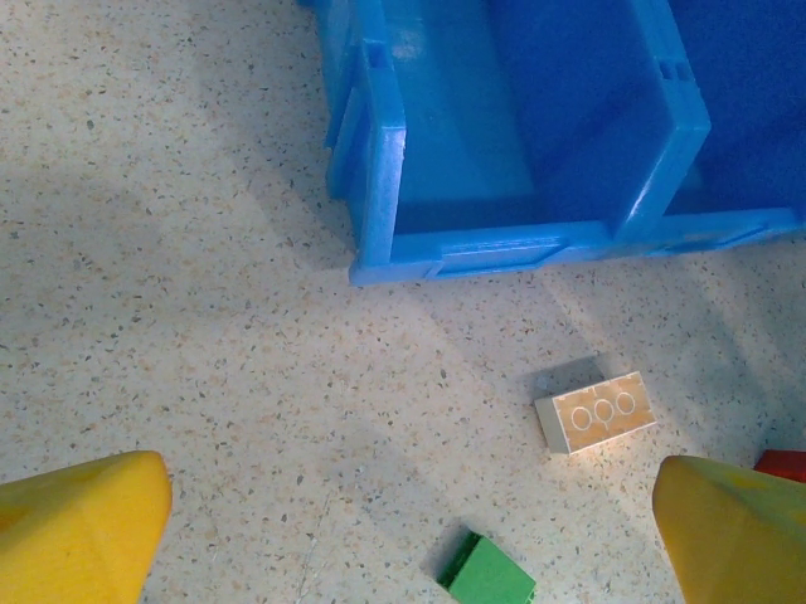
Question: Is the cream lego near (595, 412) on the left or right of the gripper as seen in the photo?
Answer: right

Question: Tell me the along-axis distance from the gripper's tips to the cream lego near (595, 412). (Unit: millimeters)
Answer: approx. 152 millimeters

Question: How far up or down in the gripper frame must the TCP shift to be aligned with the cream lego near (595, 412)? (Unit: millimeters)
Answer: 109 millimeters down

